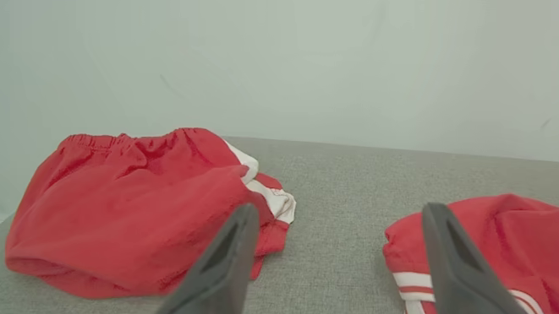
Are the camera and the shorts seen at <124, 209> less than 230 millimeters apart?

No.

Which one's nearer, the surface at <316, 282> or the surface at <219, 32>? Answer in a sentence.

Comparing the surface at <316, 282> and the surface at <219, 32>, the smaller distance from the camera belongs to the surface at <316, 282>.

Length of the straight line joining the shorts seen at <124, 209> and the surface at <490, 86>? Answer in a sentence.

The straight-line distance between the shorts seen at <124, 209> and the surface at <490, 86> is 521 millimeters.

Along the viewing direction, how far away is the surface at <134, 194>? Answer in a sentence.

In camera coordinates, the surface at <134, 194> has a depth of 314 millimeters.

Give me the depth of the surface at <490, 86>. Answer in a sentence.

The camera's distance to the surface at <490, 86> comes out to 574 millimeters.

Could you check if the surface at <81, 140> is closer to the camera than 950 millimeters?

Yes.

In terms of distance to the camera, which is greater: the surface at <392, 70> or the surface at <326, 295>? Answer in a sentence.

Seen from the camera, of the surface at <392, 70> and the surface at <326, 295> the further one is the surface at <392, 70>.

